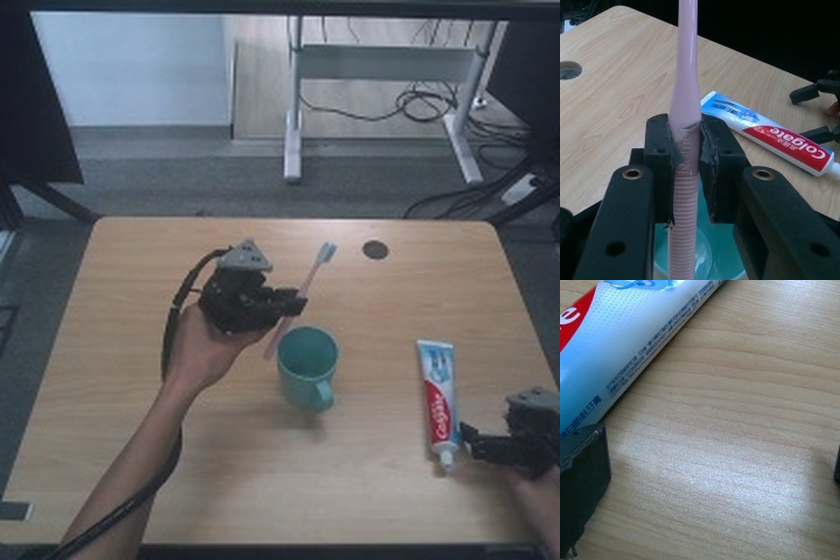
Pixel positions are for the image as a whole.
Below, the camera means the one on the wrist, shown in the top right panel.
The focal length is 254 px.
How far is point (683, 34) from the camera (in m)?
0.10
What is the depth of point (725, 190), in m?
0.08
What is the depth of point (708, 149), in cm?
9.0
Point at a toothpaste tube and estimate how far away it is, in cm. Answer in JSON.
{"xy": [770, 137], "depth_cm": 33.3}
